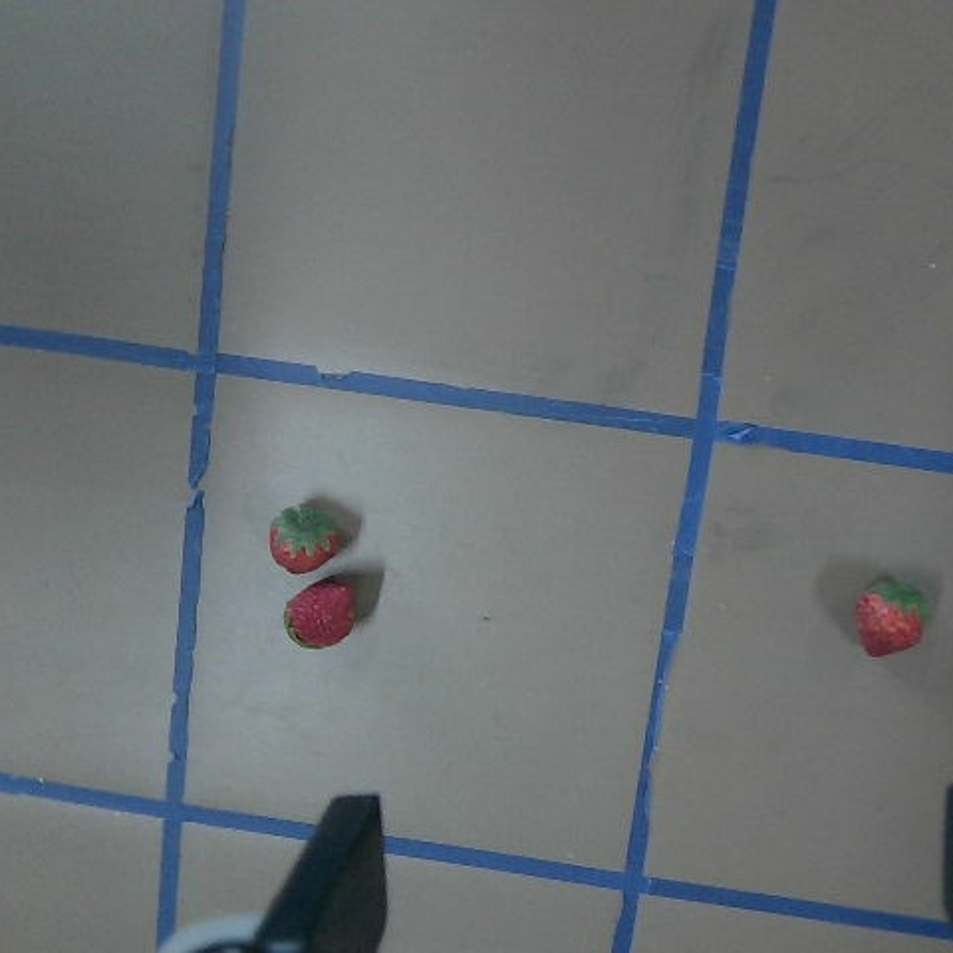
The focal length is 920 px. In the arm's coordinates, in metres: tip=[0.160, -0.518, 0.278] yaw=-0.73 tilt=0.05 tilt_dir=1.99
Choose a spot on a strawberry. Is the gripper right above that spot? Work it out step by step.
Strawberry: pixel (892, 614)
Spot straight below the gripper: (649, 549)
Offset right in the picture ≈ 0.110 m
Offset up in the picture ≈ -0.029 m
Picture right, in the arm's axes = (cos(yaw), sin(yaw)) = (cos(-0.73), sin(-0.73)) = (0.745, -0.667)
Picture up, in the arm's axes = (-sin(yaw), cos(yaw)) = (0.667, 0.745)
Move = offset right × picture right + offset up × picture up = 0.110 × (0.745, -0.667) + (-0.029) × (0.667, 0.745) = (0.063, -0.095) m
New position = tip + move = (0.160, -0.518) + (0.063, -0.095) = (0.223, -0.613) m
Distance to move = √(0.063² + (-0.095)²) = 0.114 m
Lined up (within 0.02 m)? 0.114 ≥ 0.02, so no
